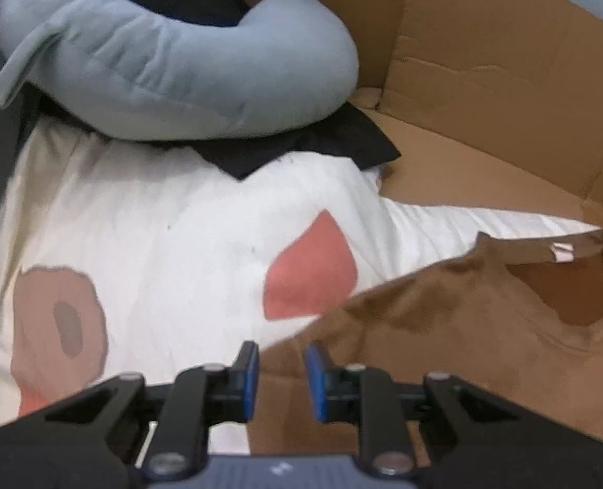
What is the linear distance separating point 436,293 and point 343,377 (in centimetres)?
17.0

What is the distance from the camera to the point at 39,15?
156 millimetres

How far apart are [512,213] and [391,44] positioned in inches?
8.58

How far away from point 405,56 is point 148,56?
293 millimetres

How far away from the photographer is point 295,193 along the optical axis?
9.51 inches

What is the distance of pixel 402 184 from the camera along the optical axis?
14.72 inches

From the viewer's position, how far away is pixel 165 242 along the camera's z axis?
21.8 centimetres

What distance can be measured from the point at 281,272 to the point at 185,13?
7.68 inches

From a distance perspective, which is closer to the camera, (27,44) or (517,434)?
(517,434)

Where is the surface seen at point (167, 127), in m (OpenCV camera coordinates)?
(-0.081, -0.073, 0.218)

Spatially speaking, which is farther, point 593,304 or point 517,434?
point 593,304

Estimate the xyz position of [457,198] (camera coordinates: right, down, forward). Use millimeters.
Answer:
(161, -48, 370)

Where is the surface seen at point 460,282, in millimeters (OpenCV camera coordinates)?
(119, 28, 269)

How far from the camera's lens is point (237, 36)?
0.707 feet

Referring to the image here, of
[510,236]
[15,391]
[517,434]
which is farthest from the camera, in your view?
[510,236]

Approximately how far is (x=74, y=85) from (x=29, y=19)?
5.9 centimetres

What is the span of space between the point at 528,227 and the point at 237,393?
334 millimetres

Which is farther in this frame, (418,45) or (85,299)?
(418,45)

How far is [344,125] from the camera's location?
33.0 centimetres

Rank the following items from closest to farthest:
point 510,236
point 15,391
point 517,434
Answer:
point 517,434, point 15,391, point 510,236

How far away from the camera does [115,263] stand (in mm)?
210

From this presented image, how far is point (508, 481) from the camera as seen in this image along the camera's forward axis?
4.6 cm

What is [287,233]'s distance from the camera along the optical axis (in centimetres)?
23.1
